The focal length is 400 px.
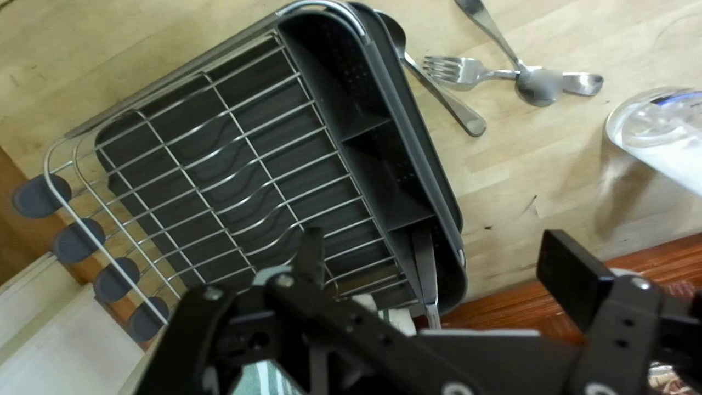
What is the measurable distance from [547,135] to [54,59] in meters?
0.585

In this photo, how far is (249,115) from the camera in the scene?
1.435 feet

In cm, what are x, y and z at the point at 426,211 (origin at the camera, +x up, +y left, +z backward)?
(-1.1, -6.7, -36.9)

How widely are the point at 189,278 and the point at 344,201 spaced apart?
0.788 feet

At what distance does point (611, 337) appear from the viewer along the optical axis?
8.6cm

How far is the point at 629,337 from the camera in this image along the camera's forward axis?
86 mm

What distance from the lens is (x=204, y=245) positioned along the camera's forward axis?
1.680 ft

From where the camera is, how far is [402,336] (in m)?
0.087

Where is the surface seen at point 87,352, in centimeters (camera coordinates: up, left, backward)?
(-66.9, 116.4, -176.0)

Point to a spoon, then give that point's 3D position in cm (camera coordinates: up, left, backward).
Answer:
[441, 96], at (11.7, -9.9, -45.4)

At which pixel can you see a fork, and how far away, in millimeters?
[463, 74], 435 millimeters

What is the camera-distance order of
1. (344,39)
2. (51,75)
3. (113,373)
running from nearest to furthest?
(344,39) → (51,75) → (113,373)

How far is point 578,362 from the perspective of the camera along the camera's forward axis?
7.7 centimetres

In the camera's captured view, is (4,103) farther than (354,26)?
Yes

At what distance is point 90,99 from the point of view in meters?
0.494

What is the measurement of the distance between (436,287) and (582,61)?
288 mm

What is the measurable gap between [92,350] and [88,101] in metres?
1.727

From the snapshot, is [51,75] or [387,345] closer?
[387,345]

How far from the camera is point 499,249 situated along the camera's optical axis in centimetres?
54.0

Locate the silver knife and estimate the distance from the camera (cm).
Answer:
[429, 269], 40.6 cm
